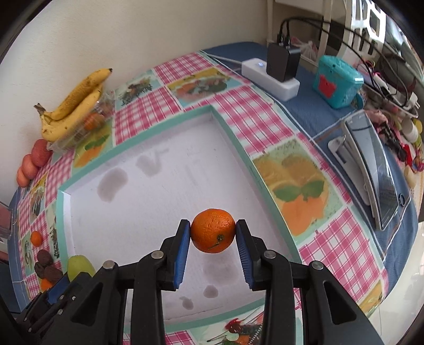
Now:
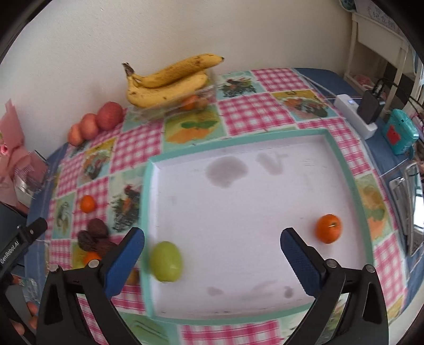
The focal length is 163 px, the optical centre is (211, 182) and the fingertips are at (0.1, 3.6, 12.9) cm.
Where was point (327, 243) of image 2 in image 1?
[207, 252]
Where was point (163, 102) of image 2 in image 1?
[65, 132]
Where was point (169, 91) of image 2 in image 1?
[69, 120]
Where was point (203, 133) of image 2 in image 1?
[98, 150]
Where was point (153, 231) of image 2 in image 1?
[72, 252]
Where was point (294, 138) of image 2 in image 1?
[174, 128]
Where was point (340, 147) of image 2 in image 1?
[238, 120]
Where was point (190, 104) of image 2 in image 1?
[89, 125]
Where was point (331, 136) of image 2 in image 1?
[218, 112]
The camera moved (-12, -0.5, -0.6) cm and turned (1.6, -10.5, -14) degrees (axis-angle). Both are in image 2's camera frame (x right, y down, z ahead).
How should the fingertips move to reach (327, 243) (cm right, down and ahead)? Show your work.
In image 1: (207, 252)
Lens distortion: too large to triangulate
Depth by eye: about 14.5 cm
Right of the camera: about 13.7 cm
Down from the camera: about 7.2 cm
From the fingertips = (right, down, depth) - fingertips = (13.7, 7.2, 14.5) - (0.1, 3.6, 12.9) = (13.6, 3.6, 1.6) cm
Would the fingertips close on that exact spot? no
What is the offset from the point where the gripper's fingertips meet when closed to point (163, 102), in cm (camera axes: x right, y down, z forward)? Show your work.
In image 1: (65, 132)
Lens distortion: too large to triangulate
Depth by eye: about 26.0 cm
Right of the camera: about -8.6 cm
Down from the camera: about -14.4 cm
From the fingertips = (right, down, depth) - fingertips = (-8.6, -14.4, 26.0) - (0.1, 3.6, 12.9) = (-8.7, -18.0, 13.1) cm
Would the fingertips close on that exact spot? no
